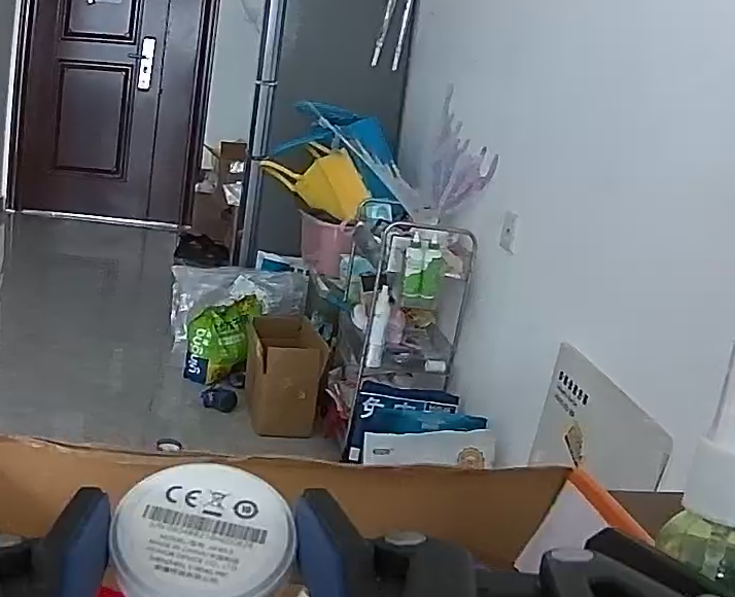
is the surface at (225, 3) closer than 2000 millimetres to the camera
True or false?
False
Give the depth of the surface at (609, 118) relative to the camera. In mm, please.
From where the picture was taken, the surface at (609, 118) is about 1398 millimetres away.
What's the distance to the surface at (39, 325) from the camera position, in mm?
From the lens, the surface at (39, 325) is about 2719 millimetres away.
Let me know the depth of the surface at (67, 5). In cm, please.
Looking through the camera, the surface at (67, 5) is about 405.0 centimetres away.
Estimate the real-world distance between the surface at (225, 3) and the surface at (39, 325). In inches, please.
Between the surface at (225, 3) and the surface at (39, 325), the distance is 95.5 inches.
